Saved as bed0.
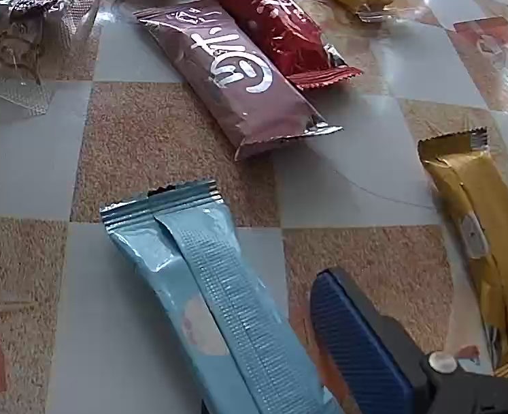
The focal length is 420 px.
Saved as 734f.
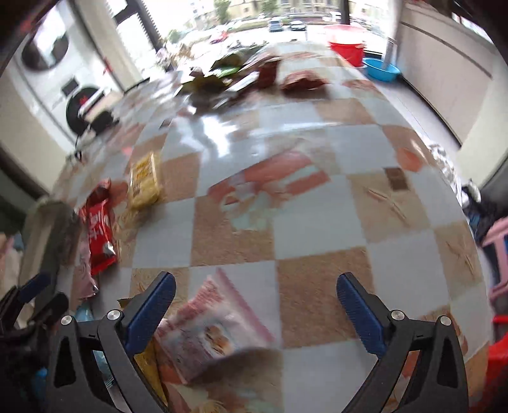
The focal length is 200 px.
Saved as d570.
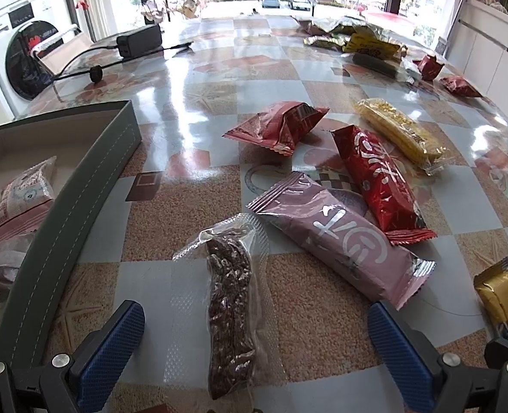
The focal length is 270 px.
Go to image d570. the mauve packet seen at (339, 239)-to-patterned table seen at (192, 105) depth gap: 0.098 m
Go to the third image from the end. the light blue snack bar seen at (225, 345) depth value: 0.095 m
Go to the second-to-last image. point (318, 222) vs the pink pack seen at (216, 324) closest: the pink pack seen at (216, 324)
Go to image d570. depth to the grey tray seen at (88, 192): 0.128 m
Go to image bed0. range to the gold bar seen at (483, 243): 0.133 m
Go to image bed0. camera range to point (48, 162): 0.123 m
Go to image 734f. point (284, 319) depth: 0.115 m
